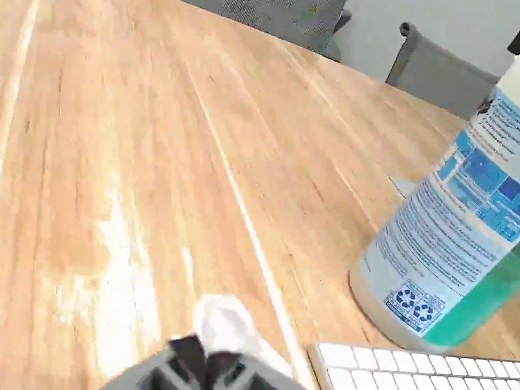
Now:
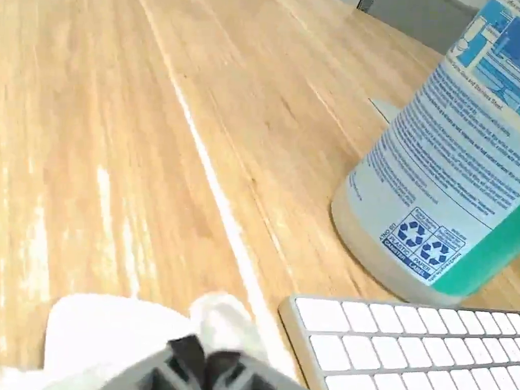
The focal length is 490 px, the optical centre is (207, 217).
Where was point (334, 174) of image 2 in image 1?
[352, 247]
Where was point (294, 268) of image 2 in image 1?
[319, 321]
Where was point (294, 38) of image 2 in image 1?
[325, 124]
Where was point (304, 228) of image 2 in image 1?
[328, 292]
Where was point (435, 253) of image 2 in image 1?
[423, 312]
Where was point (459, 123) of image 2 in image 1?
[437, 220]
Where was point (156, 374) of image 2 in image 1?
on the gripper
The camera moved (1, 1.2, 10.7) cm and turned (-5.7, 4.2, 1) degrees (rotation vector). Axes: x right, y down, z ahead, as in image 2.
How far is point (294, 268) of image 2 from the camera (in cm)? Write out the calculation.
Match in image 1: (319, 321)
Lens distortion: small
With the camera's turn undone = (319, 321) rotated by (5.7, -4.2, -1) degrees = (282, 268)
Shift in x = 282 - 294 = -12 px
Pixels from centre = 282 - 207 = 75 px
Depth = (focal length * move right - pixels from centre * move ahead) / shift = (490 * 1 - 75 * 10.7) / (-12) = (490 - 802.5) / (-12) = -312.5 / (-12) = 26.0 cm
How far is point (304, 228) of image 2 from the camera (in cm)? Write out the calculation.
Match in image 1: (328, 292)
Lens distortion: small
With the camera's turn undone = (328, 292) rotated by (5.7, -4.2, -1) degrees = (290, 240)
Shift in x = 290 - 304 = -14 px
Pixels from centre = 290 - 207 = 83 px
Depth = (focal length * move right - pixels from centre * move ahead) / shift = (490 * 1 - 83 * 10.7) / (-14) = (490 - 888.1) / (-14) = -398.1 / (-14) = 28.4 cm
